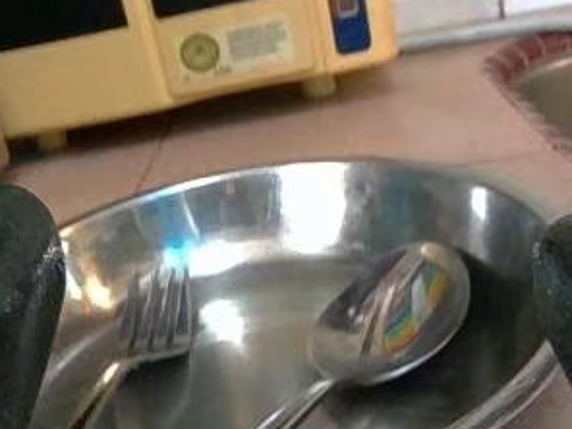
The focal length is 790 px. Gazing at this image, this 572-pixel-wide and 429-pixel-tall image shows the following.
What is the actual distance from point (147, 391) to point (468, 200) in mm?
103

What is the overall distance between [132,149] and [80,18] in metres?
0.075

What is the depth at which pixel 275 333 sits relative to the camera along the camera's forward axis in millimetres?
217

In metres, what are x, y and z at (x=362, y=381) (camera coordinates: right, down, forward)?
(0.018, 0.040, 0.184)

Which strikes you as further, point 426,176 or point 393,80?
point 393,80

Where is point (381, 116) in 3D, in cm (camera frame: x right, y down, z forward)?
(4.8, -4.9, 39.6)

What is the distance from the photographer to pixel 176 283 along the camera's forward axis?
0.239m

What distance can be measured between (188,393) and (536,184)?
6.25 inches

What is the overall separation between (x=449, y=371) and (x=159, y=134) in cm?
28.3

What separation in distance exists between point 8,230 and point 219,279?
15.3cm

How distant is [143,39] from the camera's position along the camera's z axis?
1.282 ft

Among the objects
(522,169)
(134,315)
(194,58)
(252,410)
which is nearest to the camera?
(252,410)

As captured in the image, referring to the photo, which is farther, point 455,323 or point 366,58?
point 366,58

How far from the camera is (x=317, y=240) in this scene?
243 millimetres

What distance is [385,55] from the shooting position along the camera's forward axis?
40.7cm

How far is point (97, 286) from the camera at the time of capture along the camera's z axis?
0.759ft

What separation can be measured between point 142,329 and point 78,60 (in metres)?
0.214

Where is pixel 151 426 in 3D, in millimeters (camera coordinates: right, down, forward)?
(-34, 53, 194)

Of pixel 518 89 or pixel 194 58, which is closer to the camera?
pixel 194 58

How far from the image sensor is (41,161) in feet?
1.393

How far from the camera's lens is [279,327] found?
0.218m

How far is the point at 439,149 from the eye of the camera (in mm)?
344

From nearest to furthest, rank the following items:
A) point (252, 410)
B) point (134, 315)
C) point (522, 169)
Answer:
point (252, 410)
point (134, 315)
point (522, 169)
